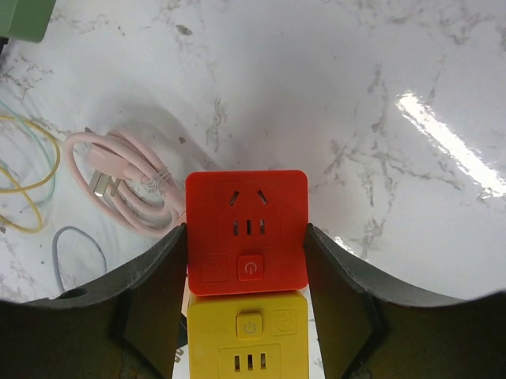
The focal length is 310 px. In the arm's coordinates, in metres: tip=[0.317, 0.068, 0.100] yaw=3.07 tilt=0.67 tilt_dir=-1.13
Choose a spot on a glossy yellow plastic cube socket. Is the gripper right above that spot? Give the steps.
Glossy yellow plastic cube socket: pixel (243, 335)
Going straight down, the gripper lands at: (247, 233)
Offset right in the picture ≈ 0.004 m
Offset up in the picture ≈ -0.045 m
Picture right, in the arm's axes = (cos(yaw), sin(yaw)) = (cos(3.07), sin(3.07)) = (-0.997, 0.072)
Picture up, in the arm's axes = (-sin(yaw), cos(yaw)) = (-0.072, -0.997)
Move = offset right · picture right + offset up · picture up = 0.004 · (-0.997, 0.072) + (-0.045) · (-0.072, -0.997) = (-0.001, 0.045) m
New position = tip + move = (0.317, 0.068) + (-0.001, 0.045) = (0.316, 0.113) m
Length of the move = √((-0.001)² + 0.045²) = 0.045 m
Lined up (within 0.02 m)? 0.045 ≥ 0.02, so no
